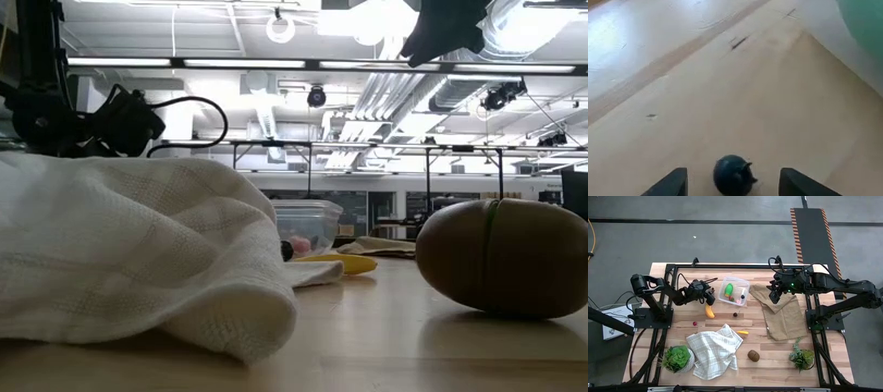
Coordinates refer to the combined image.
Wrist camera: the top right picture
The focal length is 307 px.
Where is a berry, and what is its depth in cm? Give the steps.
Position in the image: (732, 175)
Edges: (715, 165), (751, 187)
Size in the image = √((751 − 715)² + (187 − 165)²) = 42 px
True size ≈ 1.6 cm
Distance from the camera = focal length × true size / size in the image = 307 × 1.6 / 42 = 11.7 cm
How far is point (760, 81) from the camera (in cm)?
14.9
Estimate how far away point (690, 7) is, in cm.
18.2
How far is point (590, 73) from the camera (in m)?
0.153
